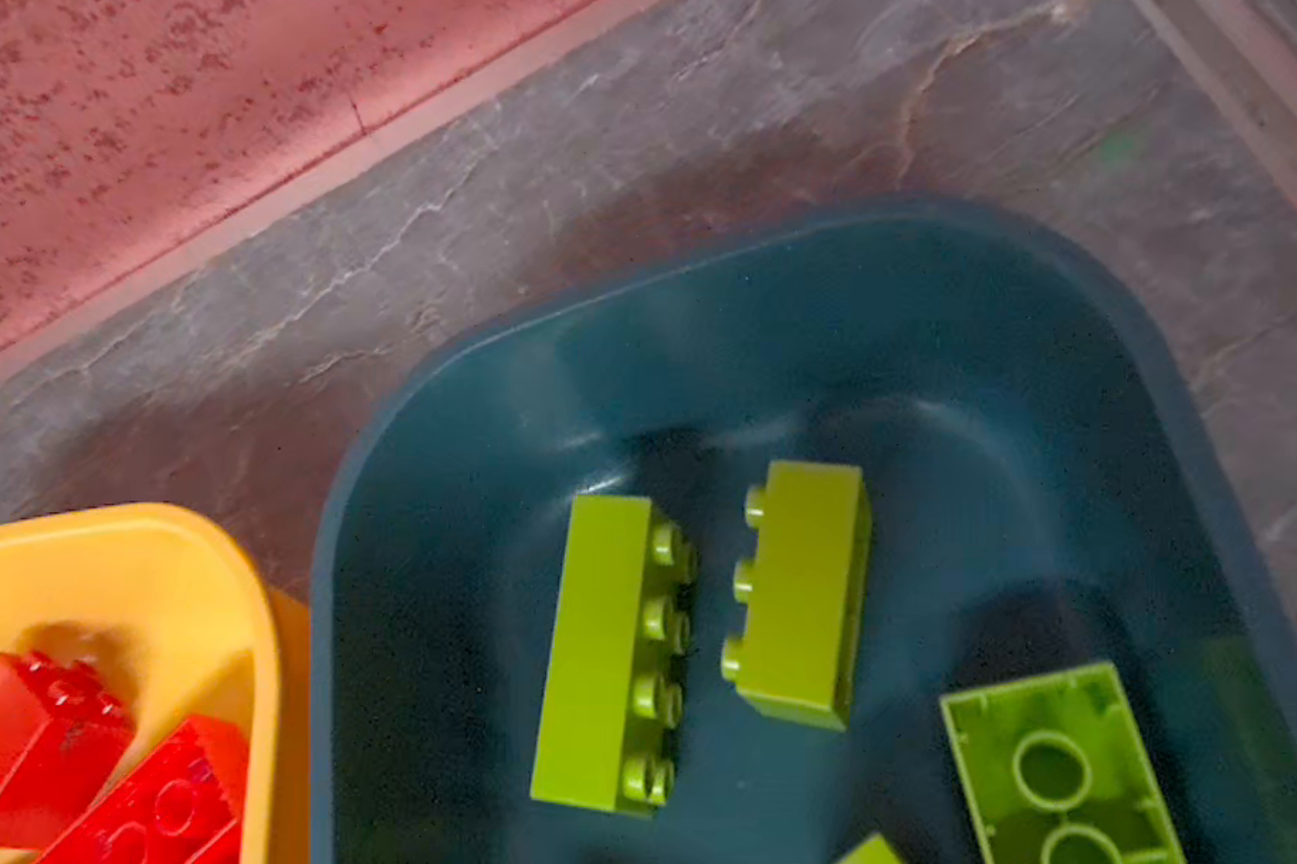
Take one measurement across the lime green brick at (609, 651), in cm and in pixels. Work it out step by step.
Real size ≈ 3.0 cm
Opposite edges: (552, 644), (680, 661)
Apparent size = sqrt((680 - 552)^2 + (661 - 644)^2) = 129 px
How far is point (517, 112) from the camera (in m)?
0.316
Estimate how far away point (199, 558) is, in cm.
23.1
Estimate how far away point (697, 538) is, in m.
0.239
